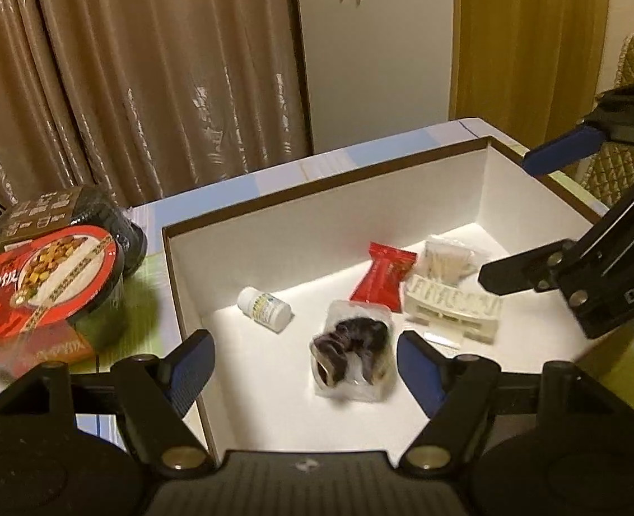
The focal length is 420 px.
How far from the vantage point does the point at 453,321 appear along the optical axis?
13.73 inches

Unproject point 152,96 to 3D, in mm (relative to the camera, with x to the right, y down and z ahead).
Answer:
(-558, -540, 1259)

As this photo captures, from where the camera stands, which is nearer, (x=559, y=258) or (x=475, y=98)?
(x=559, y=258)

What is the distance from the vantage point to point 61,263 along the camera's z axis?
0.338 meters

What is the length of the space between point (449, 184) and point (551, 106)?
608 millimetres

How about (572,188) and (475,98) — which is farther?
(475,98)

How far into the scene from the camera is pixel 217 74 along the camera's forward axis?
4.209 ft

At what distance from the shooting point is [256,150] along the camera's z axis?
1522mm

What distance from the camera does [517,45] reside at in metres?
0.657

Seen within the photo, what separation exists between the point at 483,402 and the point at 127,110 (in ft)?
4.714

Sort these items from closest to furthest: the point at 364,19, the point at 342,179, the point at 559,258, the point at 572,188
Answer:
1. the point at 559,258
2. the point at 342,179
3. the point at 572,188
4. the point at 364,19

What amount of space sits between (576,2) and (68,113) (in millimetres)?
1465

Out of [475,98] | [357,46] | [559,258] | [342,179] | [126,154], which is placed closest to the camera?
[559,258]

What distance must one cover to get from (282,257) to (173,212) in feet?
0.729

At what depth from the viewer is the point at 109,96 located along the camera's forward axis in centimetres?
120.3

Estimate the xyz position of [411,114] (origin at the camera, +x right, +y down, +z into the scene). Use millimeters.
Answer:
(206, -308, 847)

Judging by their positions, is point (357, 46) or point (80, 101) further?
point (80, 101)

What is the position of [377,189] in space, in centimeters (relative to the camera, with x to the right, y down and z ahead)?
(5.7, -6.4, 38.7)

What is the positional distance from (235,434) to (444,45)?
68.3 cm

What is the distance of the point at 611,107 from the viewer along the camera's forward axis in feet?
0.599

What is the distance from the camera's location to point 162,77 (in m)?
1.246

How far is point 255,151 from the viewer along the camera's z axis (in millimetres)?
1522

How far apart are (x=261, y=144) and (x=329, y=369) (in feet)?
4.389
